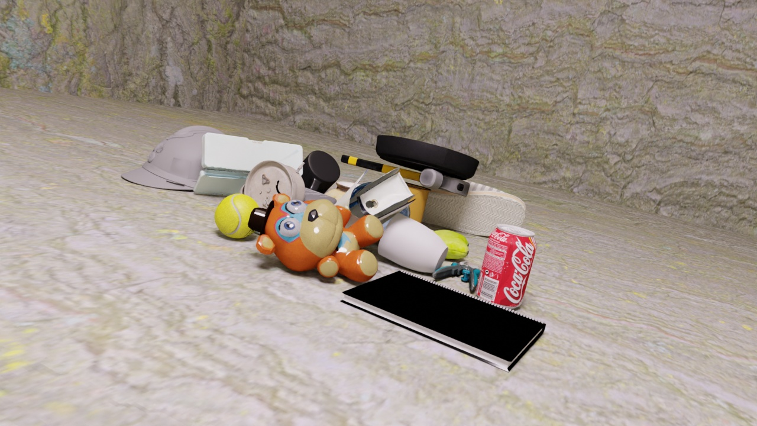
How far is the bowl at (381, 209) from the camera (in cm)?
96.7
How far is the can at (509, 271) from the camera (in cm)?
73.9
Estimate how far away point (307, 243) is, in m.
0.67
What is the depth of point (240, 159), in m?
1.01
